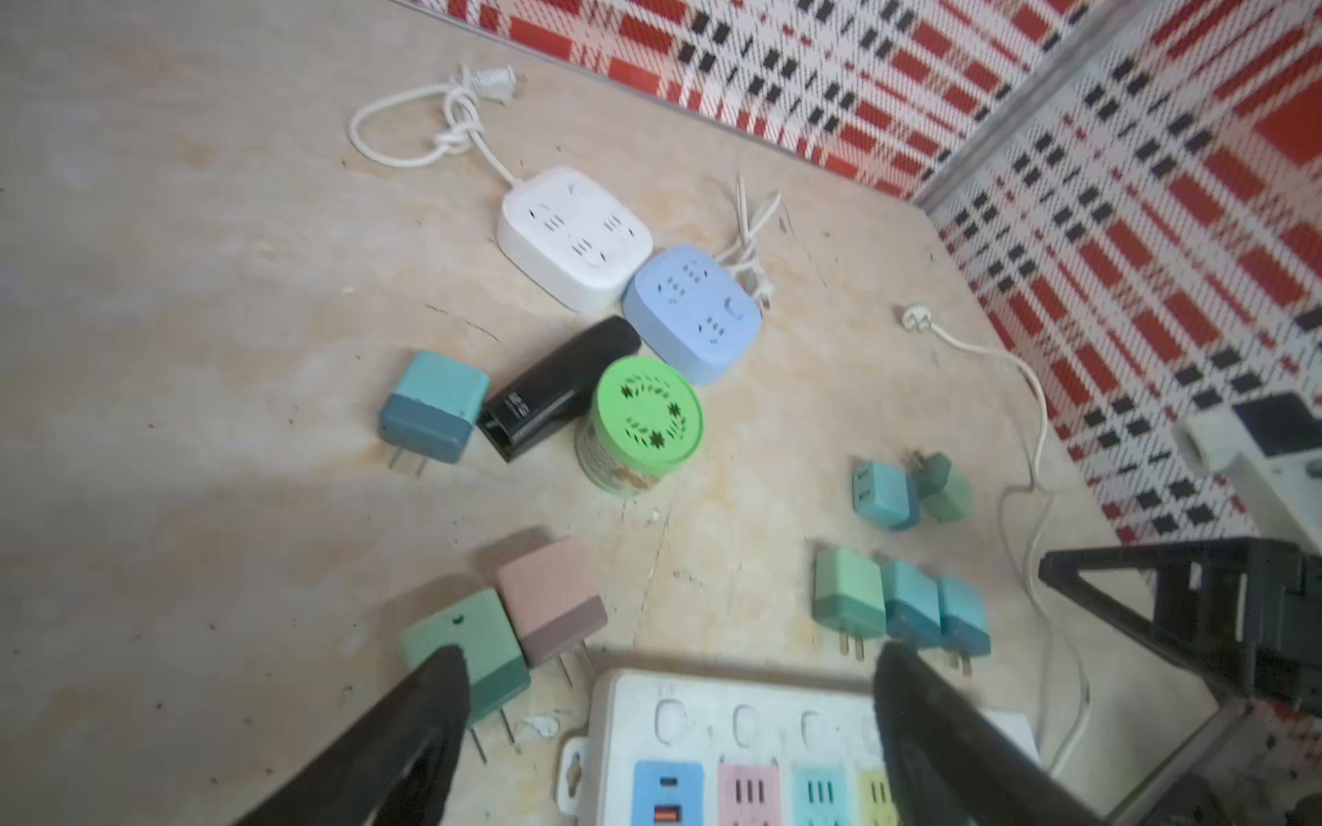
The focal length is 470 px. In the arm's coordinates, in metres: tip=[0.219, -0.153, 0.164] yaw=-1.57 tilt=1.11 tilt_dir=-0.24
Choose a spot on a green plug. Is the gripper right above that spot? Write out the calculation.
Green plug: pixel (465, 626)
Going straight down, the gripper lands at: (519, 715)
Gap right in the picture ~ -0.033 m
Gap up in the picture ~ 0.029 m
Picture right, in the arm's axes = (cos(yaw), sin(yaw)) = (cos(-1.57), sin(-1.57)) = (0.001, -1.000)
Picture up, in the arm's axes = (-sin(yaw), cos(yaw)) = (1.000, 0.001)
Move = gap right * picture right + gap up * picture up = -0.033 * (0.001, -1.000) + 0.029 * (1.000, 0.001) = (0.029, 0.033) m
Target = tip + move = (0.219, -0.153) + (0.029, 0.033) = (0.248, -0.120) m
Distance to move = sqrt(0.029**2 + 0.033**2) = 0.044 m
Lined up (within 0.02 m)? 0.044 >= 0.02, so no
